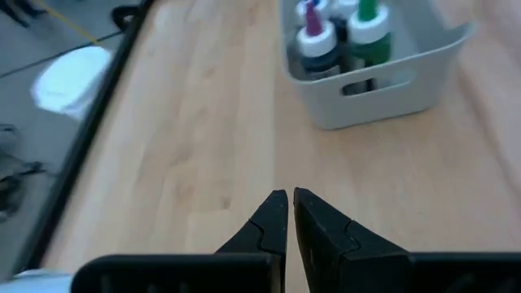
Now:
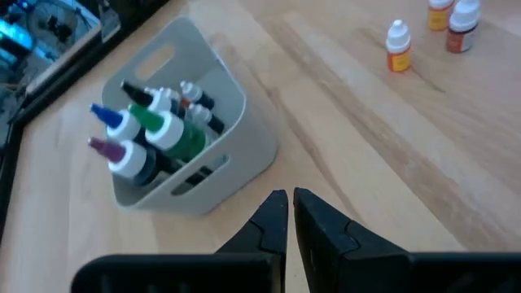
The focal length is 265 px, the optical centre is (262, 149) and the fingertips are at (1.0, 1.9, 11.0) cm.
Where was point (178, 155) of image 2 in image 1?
[365, 55]
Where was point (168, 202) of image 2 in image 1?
[330, 96]
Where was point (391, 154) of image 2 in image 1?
out of view
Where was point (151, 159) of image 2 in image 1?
[337, 49]
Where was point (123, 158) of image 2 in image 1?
[319, 35]
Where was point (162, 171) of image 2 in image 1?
[337, 66]
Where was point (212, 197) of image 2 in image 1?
[357, 114]
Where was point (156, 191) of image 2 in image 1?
[326, 81]
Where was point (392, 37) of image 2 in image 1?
out of view
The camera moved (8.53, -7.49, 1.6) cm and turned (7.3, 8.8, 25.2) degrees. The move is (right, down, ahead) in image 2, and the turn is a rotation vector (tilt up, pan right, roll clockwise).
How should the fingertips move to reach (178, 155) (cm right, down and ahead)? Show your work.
In image 1: (365, 55)
Lens distortion: small
Corrected for the turn = (365, 55) rotated by (-7.3, -8.8, -25.2) degrees = (280, 70)
Disparity in x = 280 - 178 = 102 px
Pixels from centre = 280 - 262 = 18 px
Depth = (focal length * move right - pixels from centre * move ahead) / disparity = (265 * 8.53 - 18 * 1.6) / 102 = (2260.45 - 28.8) / 102 = 2231.65 / 102 = 21.9 cm
Right of the camera = (x - centre x) * depth / focal length = (178 - 262) * 21.9 / 265 = -6.9 cm
Down from the camera = (y - centre y) * depth / focal length = (155 - 149) * 21.9 / 265 = 0.5 cm
Offset = (right, down, depth) - fingertips = (-6.9, 0.5, 21.9) - (1.0, 1.9, 11.0) = (-7.9, -1.4, 10.9) cm
If I closed now, would that point be between the fingertips? no
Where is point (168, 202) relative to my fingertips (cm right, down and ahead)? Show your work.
In image 1: (330, 96)
Lens distortion: small
Corrected for the turn = (330, 96) rotated by (-7.3, -8.8, -25.2) degrees = (268, 116)
Disparity in x = 268 - 168 = 100 px
Pixels from centre = 268 - 262 = 6 px
Depth = (focal length * move right - pixels from centre * move ahead) / disparity = (265 * 8.53 - 6 * 1.6) / 100 = (2260.45 - 9.6) / 100 = 2250.85 / 100 = 22.5 cm
Right of the camera = (x - centre x) * depth / focal length = (168 - 262) * 22.5 / 265 = -8.0 cm
Down from the camera = (y - centre y) * depth / focal length = (202 - 149) * 22.5 / 265 = 4.5 cm
Offset = (right, down, depth) - fingertips = (-8.0, 4.5, 22.5) - (1.0, 1.9, 11.0) = (-9.0, 2.6, 11.5) cm
If I closed now, would that point be between the fingertips? no
